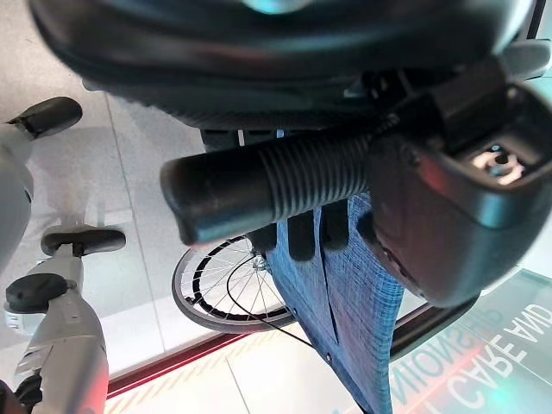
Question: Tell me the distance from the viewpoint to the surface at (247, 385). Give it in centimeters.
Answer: Around 96.7 cm.

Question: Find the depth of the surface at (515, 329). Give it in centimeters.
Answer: Estimated at 118.4 cm.

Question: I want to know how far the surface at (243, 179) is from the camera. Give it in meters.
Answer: Depth: 0.070 m.

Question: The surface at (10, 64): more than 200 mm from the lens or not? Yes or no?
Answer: yes

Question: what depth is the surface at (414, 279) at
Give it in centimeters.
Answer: Looks like 7.9 cm.

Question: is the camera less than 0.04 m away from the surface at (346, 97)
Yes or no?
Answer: no

